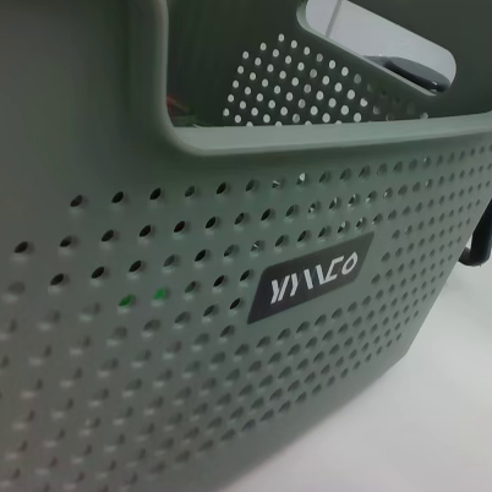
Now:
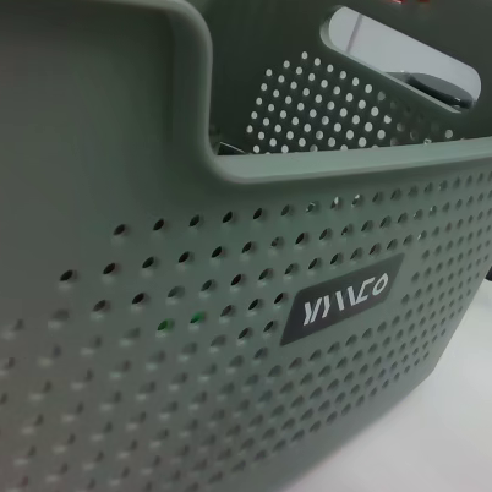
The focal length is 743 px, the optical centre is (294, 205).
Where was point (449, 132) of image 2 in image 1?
[424, 115]
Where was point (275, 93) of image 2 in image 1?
[252, 76]
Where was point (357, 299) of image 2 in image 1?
[326, 278]
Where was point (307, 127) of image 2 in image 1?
[284, 111]
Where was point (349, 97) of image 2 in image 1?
[325, 80]
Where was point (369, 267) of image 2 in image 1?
[337, 245]
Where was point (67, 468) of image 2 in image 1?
[28, 445]
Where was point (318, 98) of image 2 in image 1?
[295, 81]
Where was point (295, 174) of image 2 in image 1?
[258, 147]
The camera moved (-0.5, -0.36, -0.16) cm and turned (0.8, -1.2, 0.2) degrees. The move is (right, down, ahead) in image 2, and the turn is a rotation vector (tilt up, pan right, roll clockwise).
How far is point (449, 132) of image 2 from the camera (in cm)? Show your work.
Same point in image 1: (424, 115)
Lens distortion: small
Corrected for the turn = (424, 115) rotated by (-0.8, 1.2, -0.2) degrees = (440, 125)
Shift in x = 440 - 449 = -9 px, too small to triangulate
Depth: about 41.4 cm
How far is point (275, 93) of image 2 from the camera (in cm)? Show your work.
Same point in image 1: (252, 76)
Lens distortion: small
Corrected for the turn = (252, 76) rotated by (-0.8, 1.2, -0.2) degrees = (267, 87)
Shift in x = 267 - 275 = -8 px, too small to triangulate
Depth: about 47.9 cm
